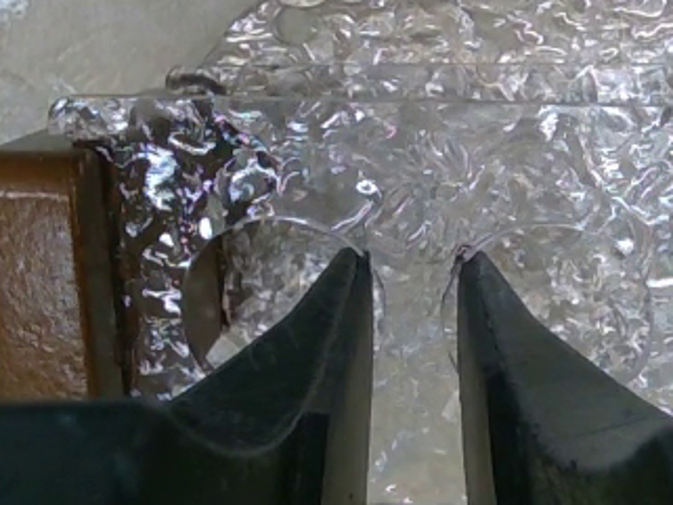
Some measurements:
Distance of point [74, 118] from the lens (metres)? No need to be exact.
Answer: 0.14 metres
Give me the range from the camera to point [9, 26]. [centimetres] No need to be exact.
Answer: 21 centimetres
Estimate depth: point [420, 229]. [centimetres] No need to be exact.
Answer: 14 centimetres
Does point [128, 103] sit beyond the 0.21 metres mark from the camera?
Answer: no
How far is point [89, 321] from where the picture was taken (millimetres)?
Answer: 139 millimetres
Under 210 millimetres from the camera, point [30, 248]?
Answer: yes
